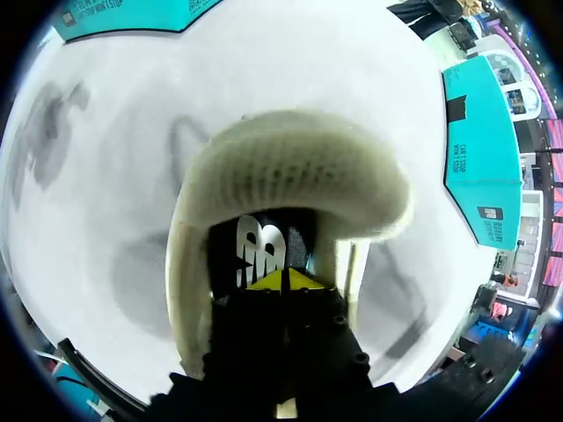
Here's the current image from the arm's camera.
Q: Depth to the point at column 409, row 170, please. Use a full sentence.
A: Seen from the camera, the point at column 409, row 170 lies at a depth of 182 millimetres.
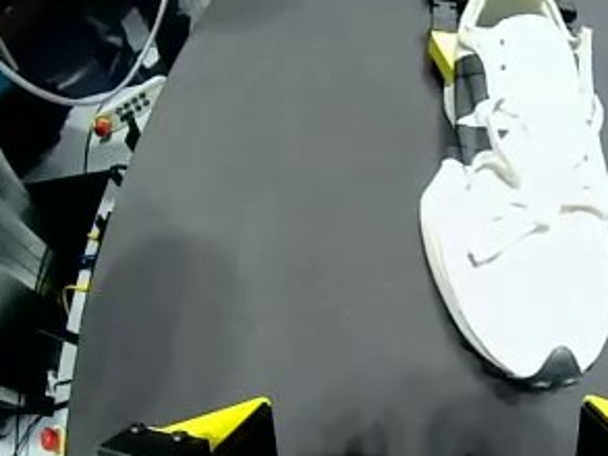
Q: Depth to the point at column 179, row 139, please. Use a full sentence.
A: Seen from the camera, the point at column 179, row 139 lies at a depth of 371 millimetres.
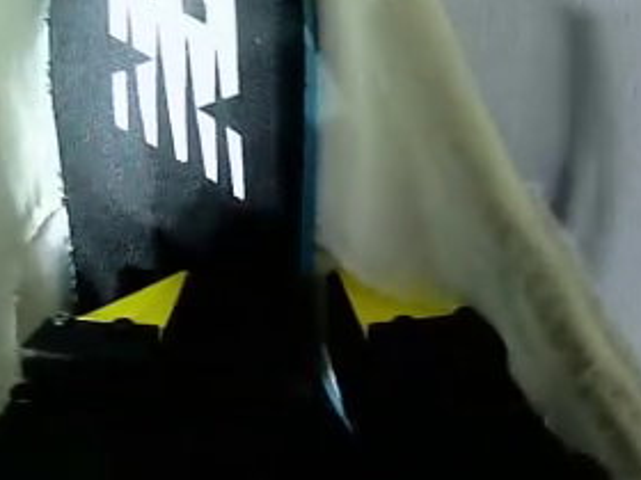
Q: Depth to the point at column 285, row 142, please. Use a full sentence.
A: Seen from the camera, the point at column 285, row 142 lies at a depth of 105 millimetres.
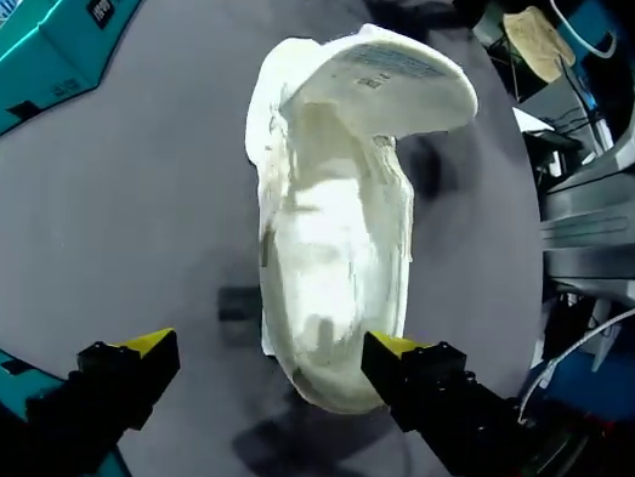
Q: Depth to the point at column 166, row 108, please. Use a full sentence.
A: Seen from the camera, the point at column 166, row 108 lies at a depth of 210 millimetres.
